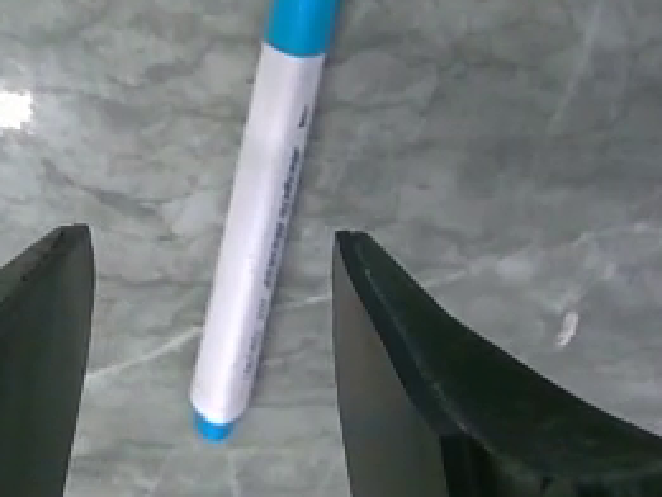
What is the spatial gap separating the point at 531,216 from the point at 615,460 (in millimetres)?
156

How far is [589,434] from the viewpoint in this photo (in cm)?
7.8

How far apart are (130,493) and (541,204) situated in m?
0.121

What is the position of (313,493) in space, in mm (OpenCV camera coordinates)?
(-5, 59, 252)

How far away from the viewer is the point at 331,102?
8.26 inches

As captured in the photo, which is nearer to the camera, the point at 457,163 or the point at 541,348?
the point at 457,163

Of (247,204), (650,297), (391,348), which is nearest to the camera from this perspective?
(391,348)

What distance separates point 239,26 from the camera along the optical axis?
0.202 m

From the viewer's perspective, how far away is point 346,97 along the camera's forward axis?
0.209 metres

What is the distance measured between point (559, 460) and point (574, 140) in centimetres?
15.4

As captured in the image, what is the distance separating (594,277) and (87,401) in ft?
0.395

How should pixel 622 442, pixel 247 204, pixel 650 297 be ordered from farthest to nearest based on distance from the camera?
pixel 650 297 → pixel 247 204 → pixel 622 442

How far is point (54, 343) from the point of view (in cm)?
12.4

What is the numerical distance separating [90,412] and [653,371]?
132 mm

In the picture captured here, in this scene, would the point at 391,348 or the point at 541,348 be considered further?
the point at 541,348

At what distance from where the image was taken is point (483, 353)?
9.9cm

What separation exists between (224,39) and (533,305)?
9.2cm

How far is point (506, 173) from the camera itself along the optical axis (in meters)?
0.218

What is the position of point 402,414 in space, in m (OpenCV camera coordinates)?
(0.006, 0.014, 0.087)

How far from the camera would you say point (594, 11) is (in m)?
0.204

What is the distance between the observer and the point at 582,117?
21.4 cm

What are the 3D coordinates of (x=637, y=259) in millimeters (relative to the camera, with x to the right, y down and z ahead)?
(67, 2, 229)

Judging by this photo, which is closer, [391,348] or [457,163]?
[391,348]
